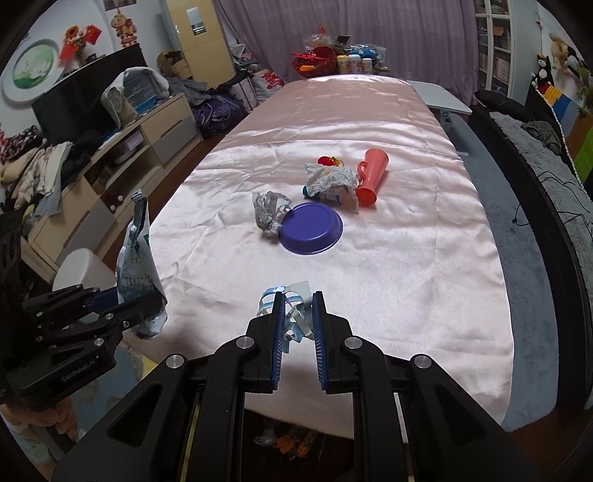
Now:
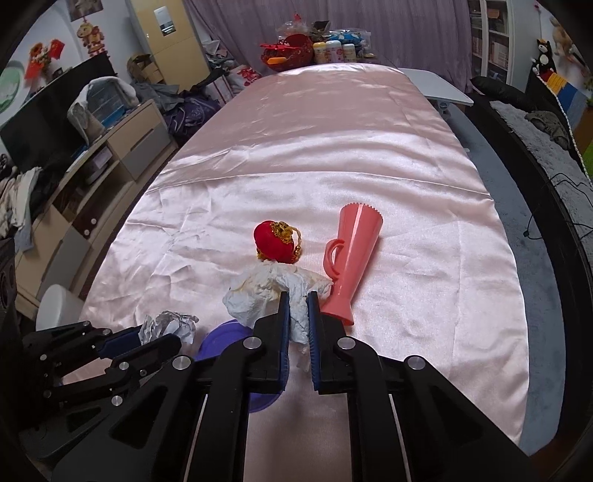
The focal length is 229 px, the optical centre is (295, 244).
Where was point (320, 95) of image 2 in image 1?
[346, 98]
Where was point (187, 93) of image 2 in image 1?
[214, 91]
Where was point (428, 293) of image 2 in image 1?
[419, 195]
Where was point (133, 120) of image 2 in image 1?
[165, 109]
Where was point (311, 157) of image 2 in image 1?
[344, 134]
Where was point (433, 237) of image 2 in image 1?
[420, 172]
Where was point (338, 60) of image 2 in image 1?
[357, 71]
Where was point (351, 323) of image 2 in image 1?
[377, 195]
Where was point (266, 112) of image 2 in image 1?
[305, 107]
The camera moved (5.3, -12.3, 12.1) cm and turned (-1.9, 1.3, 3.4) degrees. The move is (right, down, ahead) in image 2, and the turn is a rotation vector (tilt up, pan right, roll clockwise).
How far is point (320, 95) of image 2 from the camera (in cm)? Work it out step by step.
Match in image 1: (346, 98)
Lens distortion: too large to triangulate
Estimated depth ≈ 42.5 cm
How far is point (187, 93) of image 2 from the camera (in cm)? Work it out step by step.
Match in image 1: (214, 91)
Lens distortion: too large to triangulate
Estimated depth ≈ 142.7 cm
